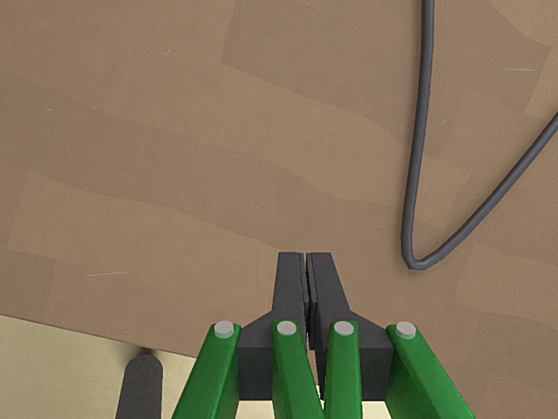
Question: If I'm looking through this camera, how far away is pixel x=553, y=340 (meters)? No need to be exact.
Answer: 0.30 meters.

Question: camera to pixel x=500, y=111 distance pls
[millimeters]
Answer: 261 millimeters.

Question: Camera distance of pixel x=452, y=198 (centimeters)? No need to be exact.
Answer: 26 centimeters.

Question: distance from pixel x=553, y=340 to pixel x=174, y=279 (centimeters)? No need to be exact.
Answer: 26 centimeters.

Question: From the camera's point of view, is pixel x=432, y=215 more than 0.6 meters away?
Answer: No.

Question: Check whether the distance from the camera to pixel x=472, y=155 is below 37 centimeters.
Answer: Yes.

